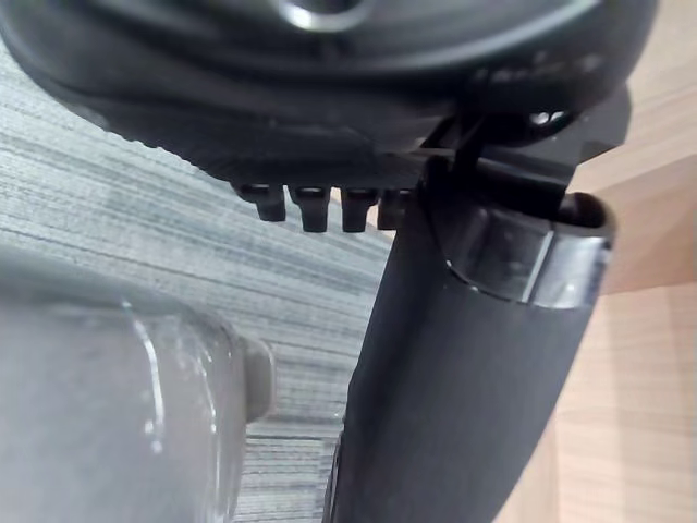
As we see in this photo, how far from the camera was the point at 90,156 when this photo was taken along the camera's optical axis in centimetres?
38.9

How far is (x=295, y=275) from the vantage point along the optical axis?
49.9 cm

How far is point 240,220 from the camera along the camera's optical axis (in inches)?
18.50

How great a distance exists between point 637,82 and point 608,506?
0.642m

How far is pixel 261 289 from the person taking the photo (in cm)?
46.8

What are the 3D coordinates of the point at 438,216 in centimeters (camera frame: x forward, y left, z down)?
(4.4, -1.0, -0.9)

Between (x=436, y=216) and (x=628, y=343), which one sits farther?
(x=628, y=343)

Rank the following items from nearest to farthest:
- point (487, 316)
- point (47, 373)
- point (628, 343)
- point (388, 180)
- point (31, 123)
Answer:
point (487, 316), point (388, 180), point (47, 373), point (31, 123), point (628, 343)

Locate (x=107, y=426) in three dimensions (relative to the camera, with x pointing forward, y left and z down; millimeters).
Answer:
(122, 95, 55)

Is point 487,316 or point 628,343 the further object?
point 628,343

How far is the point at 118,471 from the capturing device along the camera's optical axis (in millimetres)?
117

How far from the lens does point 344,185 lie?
3.84 inches

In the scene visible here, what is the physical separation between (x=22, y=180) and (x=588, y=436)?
91.2cm

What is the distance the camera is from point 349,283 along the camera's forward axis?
54.9 centimetres

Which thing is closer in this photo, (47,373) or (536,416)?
(536,416)

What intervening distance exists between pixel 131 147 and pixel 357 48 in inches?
19.61

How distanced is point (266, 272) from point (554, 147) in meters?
0.459

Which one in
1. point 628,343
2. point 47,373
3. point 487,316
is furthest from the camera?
point 628,343

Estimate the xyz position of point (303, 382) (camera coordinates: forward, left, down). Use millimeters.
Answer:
(472, 84, 151)

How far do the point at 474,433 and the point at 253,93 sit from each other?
0.055m

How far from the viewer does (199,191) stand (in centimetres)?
44.8

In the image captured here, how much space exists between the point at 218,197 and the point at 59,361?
37.5 cm

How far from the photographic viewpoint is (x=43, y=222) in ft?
1.157
